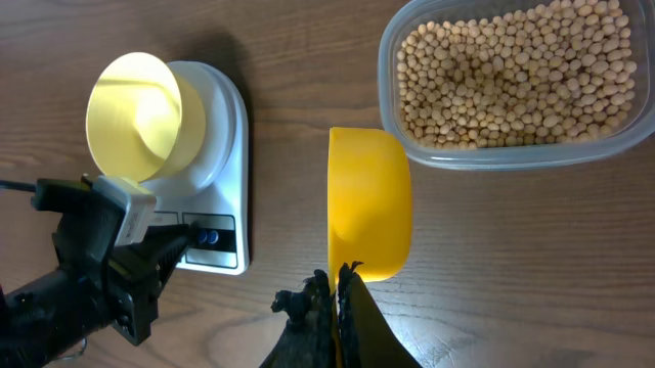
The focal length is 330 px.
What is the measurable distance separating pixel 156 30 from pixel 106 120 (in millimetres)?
145

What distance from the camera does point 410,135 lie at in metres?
0.23

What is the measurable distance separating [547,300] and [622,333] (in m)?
0.05

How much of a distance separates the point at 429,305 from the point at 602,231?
0.457 ft

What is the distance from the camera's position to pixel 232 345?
0.35 m

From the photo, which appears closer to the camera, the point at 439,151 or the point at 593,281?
the point at 439,151

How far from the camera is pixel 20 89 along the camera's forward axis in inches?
19.52

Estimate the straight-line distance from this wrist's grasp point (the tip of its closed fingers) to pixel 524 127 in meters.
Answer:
0.19

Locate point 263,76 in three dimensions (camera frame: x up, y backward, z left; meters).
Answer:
(0.111, -0.346, 0.063)

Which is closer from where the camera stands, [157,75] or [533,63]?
[533,63]

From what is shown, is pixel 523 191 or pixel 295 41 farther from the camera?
pixel 295 41

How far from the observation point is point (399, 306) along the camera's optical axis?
0.29 m

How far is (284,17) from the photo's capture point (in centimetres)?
34.0

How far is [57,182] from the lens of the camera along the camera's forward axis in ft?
0.73

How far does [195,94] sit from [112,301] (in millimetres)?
186

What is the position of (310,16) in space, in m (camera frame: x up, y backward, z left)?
(0.165, -0.329, 0.014)

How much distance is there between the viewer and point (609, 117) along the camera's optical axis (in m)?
0.20

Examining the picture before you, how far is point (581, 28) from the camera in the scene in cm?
20.7

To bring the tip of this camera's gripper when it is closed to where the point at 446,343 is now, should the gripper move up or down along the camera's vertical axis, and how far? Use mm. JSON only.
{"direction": "down", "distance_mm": 101}

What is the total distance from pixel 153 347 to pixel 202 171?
0.760 ft

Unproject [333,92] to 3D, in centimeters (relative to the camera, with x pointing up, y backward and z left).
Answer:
(8.6, -31.8, -0.8)

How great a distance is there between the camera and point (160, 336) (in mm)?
386

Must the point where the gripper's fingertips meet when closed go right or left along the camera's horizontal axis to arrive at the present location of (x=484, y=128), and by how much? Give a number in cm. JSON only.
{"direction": "right", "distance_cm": 10.8}

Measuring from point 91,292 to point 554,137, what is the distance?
33.7cm

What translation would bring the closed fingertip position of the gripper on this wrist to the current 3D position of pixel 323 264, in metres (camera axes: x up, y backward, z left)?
(-0.043, -0.222, 0.000)

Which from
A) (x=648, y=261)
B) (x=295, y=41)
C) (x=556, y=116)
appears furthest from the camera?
(x=295, y=41)

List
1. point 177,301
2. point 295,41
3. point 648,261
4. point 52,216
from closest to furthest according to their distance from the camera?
point 648,261 < point 295,41 < point 177,301 < point 52,216
